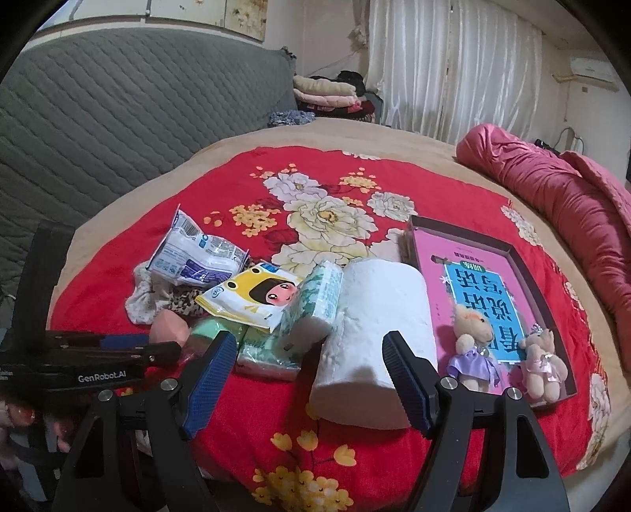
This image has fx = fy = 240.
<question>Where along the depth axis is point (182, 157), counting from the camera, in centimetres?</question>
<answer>69.1 centimetres, roughly.</answer>
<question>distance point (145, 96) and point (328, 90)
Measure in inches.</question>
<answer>58.2 inches or so.</answer>
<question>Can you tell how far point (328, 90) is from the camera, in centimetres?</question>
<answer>149.2 centimetres.</answer>
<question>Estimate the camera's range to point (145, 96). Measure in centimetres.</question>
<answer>The camera is 46.2 centimetres from point (145, 96).</answer>
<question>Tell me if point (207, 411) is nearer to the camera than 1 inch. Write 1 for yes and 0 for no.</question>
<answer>0</answer>
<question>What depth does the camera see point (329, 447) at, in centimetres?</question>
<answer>Looks like 14.9 centimetres.</answer>
